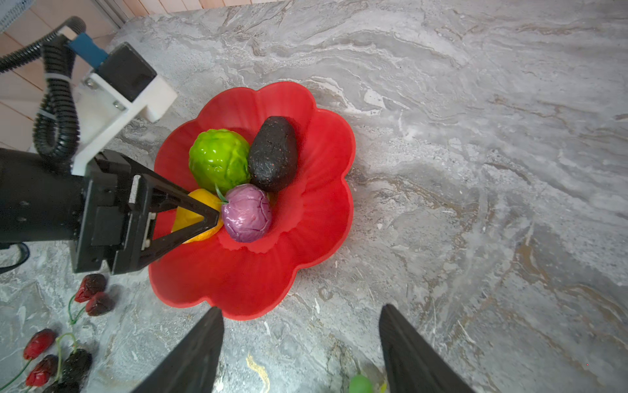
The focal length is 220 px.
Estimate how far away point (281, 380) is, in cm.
20.1
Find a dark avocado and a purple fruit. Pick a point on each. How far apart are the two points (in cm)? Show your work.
Dark avocado: at (273, 154), depth ≈ 23.0 cm
Purple fruit: at (247, 216), depth ≈ 21.9 cm
Gap across the image ≈ 6.4 cm
Depth gap = 23.0 - 21.9 = 1.1 cm
Distance = √(gap across the image² + depth gap²) = √(6.4² + 1.1²) = 6.5 cm
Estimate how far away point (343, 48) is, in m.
0.341
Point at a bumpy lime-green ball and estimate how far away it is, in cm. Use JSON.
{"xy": [219, 150], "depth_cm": 23.3}
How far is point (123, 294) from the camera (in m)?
0.277
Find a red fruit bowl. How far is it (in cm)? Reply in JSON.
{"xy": [221, 272], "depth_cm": 23.3}
